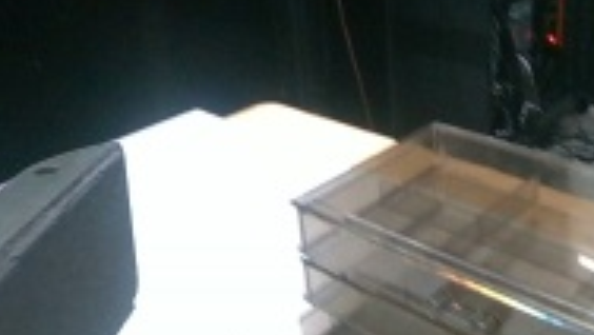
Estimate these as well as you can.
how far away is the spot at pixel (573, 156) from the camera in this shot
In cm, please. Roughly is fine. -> Approximately 205 centimetres.
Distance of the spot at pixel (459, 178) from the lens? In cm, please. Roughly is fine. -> Approximately 43 centimetres.
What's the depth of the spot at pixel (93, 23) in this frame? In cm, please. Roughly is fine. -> Approximately 129 centimetres.
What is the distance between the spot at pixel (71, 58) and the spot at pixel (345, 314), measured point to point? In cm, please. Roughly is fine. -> Approximately 104 centimetres.
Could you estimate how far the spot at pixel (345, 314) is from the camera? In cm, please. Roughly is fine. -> Approximately 37 centimetres.
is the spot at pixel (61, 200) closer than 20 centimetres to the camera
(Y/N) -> Y.
